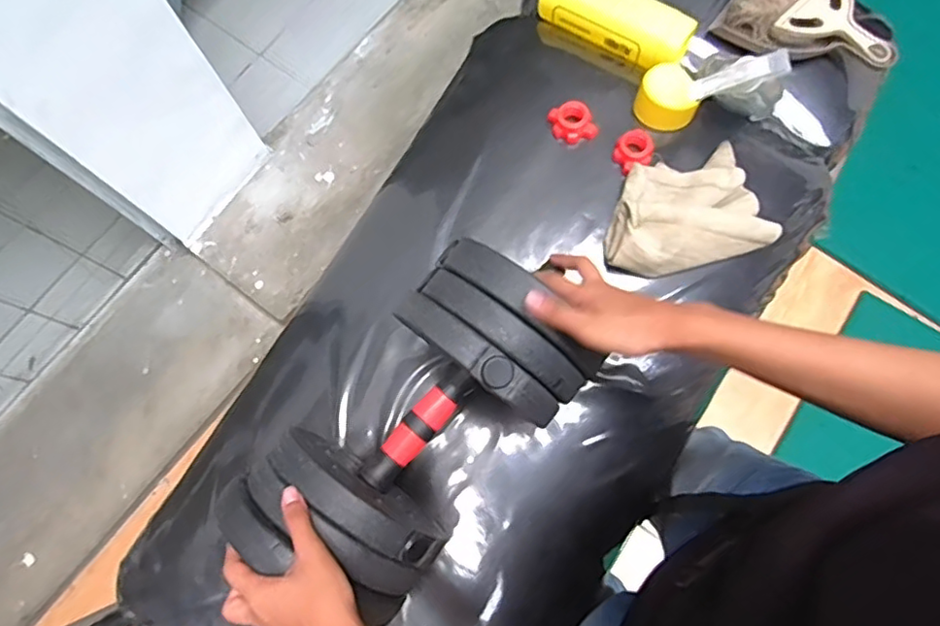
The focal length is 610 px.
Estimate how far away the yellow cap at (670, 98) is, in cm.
66.4
